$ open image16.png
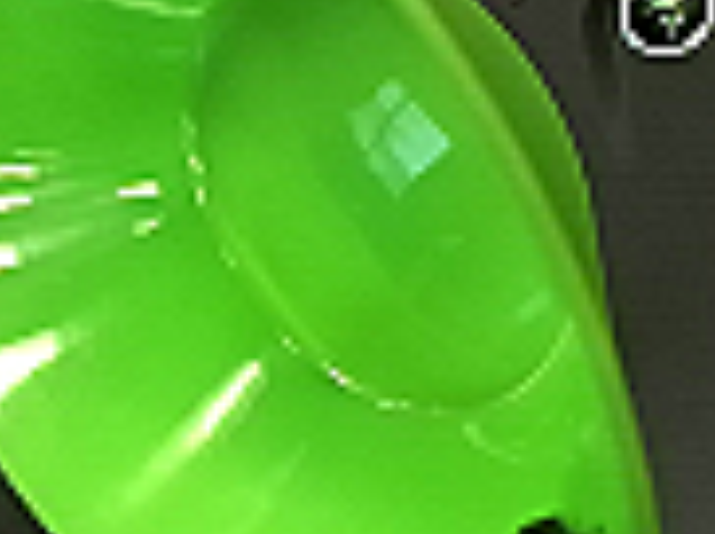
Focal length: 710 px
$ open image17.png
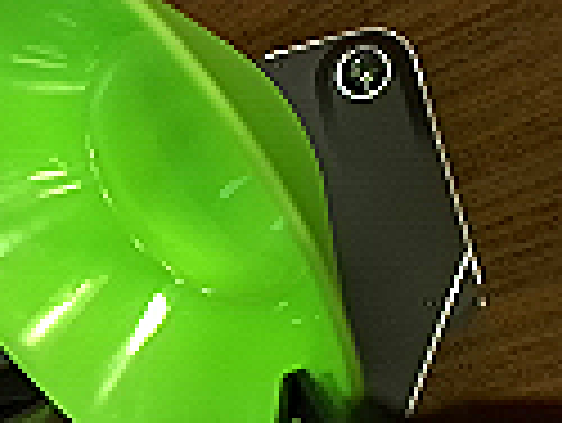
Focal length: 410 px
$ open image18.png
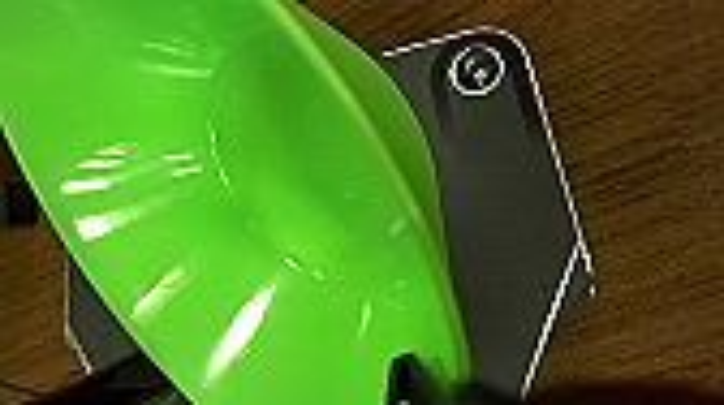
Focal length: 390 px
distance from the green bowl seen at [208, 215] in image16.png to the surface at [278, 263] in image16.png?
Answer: 0.024 m
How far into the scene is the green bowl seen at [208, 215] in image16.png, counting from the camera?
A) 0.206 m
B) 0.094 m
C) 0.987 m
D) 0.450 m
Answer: A) 0.206 m
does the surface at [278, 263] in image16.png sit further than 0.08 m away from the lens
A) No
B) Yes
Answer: B) Yes
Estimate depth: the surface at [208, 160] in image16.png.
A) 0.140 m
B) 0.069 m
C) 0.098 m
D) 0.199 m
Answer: D) 0.199 m
